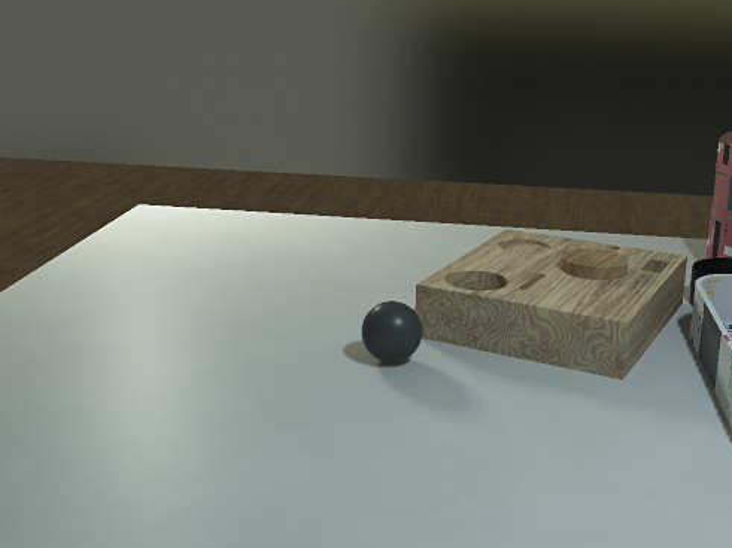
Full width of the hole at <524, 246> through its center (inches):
1.7 inches
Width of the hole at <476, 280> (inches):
1.8 inches
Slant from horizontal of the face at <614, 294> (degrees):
0 deg
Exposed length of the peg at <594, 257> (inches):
0.4 inches
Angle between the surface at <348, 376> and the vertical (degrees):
90 deg
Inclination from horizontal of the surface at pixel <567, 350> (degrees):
90 deg
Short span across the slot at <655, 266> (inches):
0.6 inches
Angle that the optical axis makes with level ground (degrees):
18 deg
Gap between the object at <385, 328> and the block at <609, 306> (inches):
1.1 inches
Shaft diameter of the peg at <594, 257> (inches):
1.9 inches
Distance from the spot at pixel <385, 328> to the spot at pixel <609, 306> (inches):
6.1 inches
